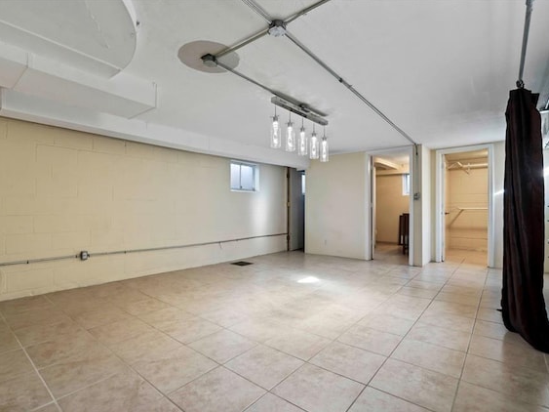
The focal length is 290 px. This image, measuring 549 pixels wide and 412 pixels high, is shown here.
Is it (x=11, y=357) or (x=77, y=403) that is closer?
(x=77, y=403)

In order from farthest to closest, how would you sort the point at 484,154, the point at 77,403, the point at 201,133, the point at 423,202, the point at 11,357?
the point at 484,154
the point at 423,202
the point at 201,133
the point at 11,357
the point at 77,403

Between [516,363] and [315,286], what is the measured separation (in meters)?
2.39

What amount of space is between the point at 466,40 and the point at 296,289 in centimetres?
331

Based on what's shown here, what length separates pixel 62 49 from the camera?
2.05 metres

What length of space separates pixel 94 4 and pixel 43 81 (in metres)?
1.29

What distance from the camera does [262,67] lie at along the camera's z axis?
2.55m

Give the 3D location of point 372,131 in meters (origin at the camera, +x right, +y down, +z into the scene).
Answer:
(1.62, -1.24, 4.82)

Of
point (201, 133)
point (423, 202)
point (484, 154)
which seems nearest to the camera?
point (201, 133)

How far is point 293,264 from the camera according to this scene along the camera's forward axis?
237 inches

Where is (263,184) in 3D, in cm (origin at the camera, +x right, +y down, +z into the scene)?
(-28, -55, 718)

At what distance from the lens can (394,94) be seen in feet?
10.5

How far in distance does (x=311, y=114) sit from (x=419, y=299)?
2.74m

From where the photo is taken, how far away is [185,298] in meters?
3.67

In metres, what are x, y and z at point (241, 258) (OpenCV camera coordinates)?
(-0.77, 1.20, 6.55)

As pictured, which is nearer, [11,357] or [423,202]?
[11,357]

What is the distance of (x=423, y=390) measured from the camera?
1887mm

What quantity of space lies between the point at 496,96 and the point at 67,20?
4044 millimetres

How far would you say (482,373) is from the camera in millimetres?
2090

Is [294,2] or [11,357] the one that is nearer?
[294,2]

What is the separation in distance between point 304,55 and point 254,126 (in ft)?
7.08

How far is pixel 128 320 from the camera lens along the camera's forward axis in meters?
2.92

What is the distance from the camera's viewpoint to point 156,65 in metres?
2.52
